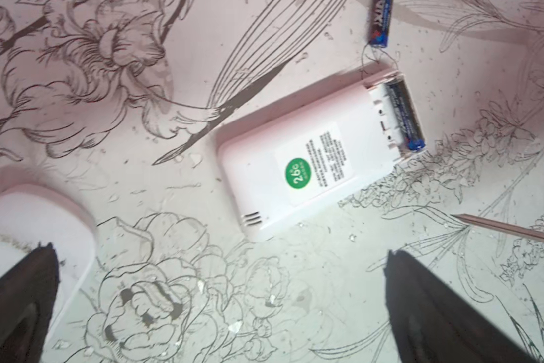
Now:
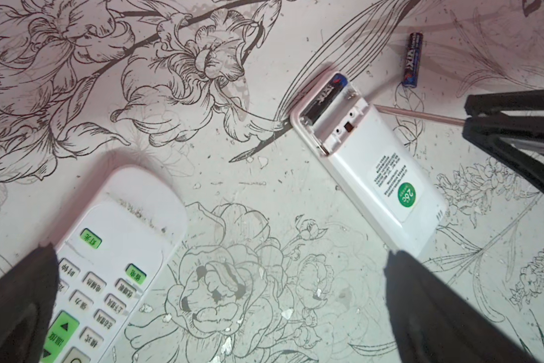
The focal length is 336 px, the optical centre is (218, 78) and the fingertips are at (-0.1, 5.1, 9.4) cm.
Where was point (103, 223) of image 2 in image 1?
out of view
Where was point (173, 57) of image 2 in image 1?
[69, 44]
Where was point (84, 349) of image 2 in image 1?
out of view
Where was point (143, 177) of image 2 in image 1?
[30, 202]
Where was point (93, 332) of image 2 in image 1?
out of view
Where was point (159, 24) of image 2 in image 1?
[46, 3]
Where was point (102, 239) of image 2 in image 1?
out of view
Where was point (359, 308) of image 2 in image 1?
[322, 309]
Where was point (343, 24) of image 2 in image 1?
out of view
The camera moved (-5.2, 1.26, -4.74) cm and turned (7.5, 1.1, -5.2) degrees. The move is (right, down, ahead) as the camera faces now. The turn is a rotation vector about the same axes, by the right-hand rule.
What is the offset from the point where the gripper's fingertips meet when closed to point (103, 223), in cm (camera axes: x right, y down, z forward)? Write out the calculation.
In image 1: out of view, so can't triangulate
Depth by eye ≈ 18.4 cm
Right of the camera ≈ -6.3 cm
Down from the camera ≈ 7.4 cm
From the fingertips = (right, down, depth) - fingertips = (-6.3, 7.4, 18.4) - (-0.1, 5.1, 9.4) = (-6.2, 2.3, 9.0) cm
Between the fingers? no
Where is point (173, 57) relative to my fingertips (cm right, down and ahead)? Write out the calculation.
In image 1: (69, 44)
Lens distortion: small
With the camera's turn undone = (69, 44) rotated by (-7.5, -1.1, 5.2) degrees = (64, 74)
Parallax in x = 64 - 173 = -109 px
Pixels from centre = 64 - 218 = -154 px
Depth = (focal length · move right - pixels from centre · move ahead) / parallax = (336 · (-5.2) - (-154) · (-4.74)) / (-109) = (-1747.2 - 729.96) / (-109) = -2477.16 / (-109) = 22.7 cm
Right of the camera = (x - centre x) · depth / focal length = (173 - 218) · 22.7 / 336 = -3.0 cm
Down from the camera = (y - centre y) · depth / focal length = (57 - 78) · 22.7 / 336 = -1.4 cm
From the fingertips = (right, down, depth) - fingertips = (-3.0, -1.4, 22.7) - (-0.1, 5.1, 9.4) = (-2.9, -6.5, 13.3) cm
Between the fingers? no
